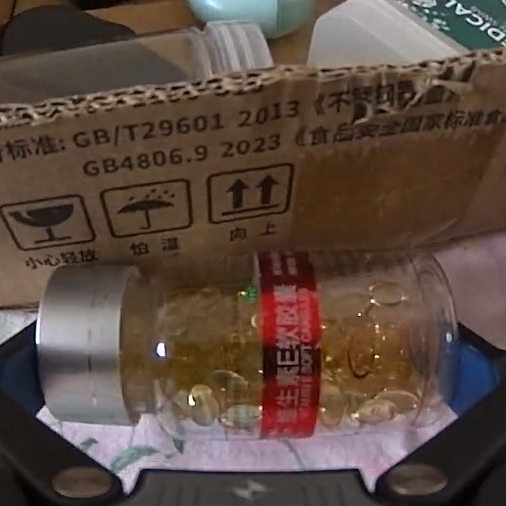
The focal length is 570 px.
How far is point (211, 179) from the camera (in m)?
0.124
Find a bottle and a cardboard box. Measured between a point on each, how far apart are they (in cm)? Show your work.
Bottle: at (291, 344), depth ≈ 11.2 cm
Cardboard box: at (291, 155), depth ≈ 12.4 cm
Gap across the image ≈ 3.9 cm
Depth gap = 12.4 − 11.2 = 1.2 cm
Total distance = √(gap across the image² + depth gap²) = √(3.9² + 1.2²) = 4.1 cm
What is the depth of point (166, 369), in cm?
11.3
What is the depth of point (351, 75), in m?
0.112
